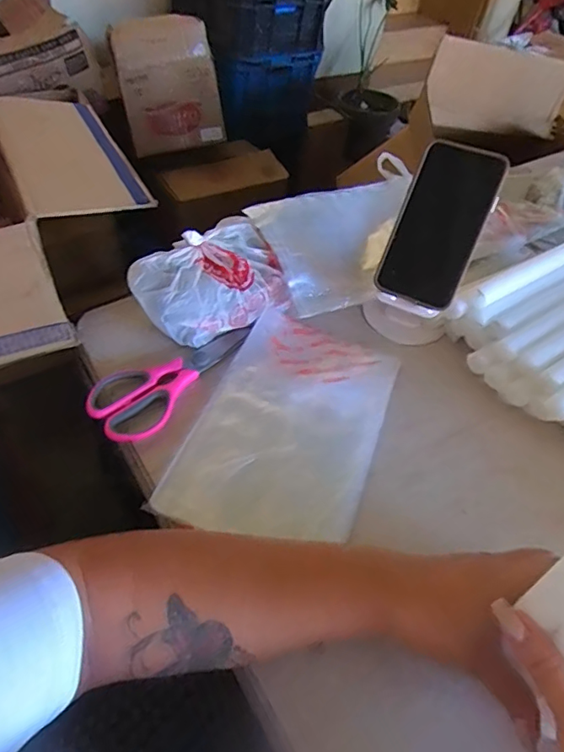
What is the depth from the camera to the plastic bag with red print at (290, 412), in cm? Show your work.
Edges: (287, 314), (196, 528)
Physical size parallel to the image plane ≈ 21.4 cm
Apparent size = √((287 − 196)² + (528 − 314)²) = 233 px
Focal length ≈ 520 px
Distance from the camera = focal length × physical size / apparent size = 520 × 21.4 / 233 = 47.8 cm
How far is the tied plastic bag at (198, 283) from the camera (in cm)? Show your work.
Edges: (150, 321), (271, 248)
Physical size parallel to the image plane ≈ 14.9 cm
Apparent size = √((271 − 150)² + (321 − 248)²) = 141 px
Distance from the camera = focal length × physical size / apparent size = 520 × 14.9 / 141 = 55.0 cm
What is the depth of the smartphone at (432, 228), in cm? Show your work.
Edges: (471, 147), (407, 306)
Physical size parallel to the image plane ≈ 17.0 cm
Apparent size = √((471 − 407)² + (306 − 147)²) = 171 px
Distance from the camera = focal length × physical size / apparent size = 520 × 17.0 / 171 = 51.7 cm
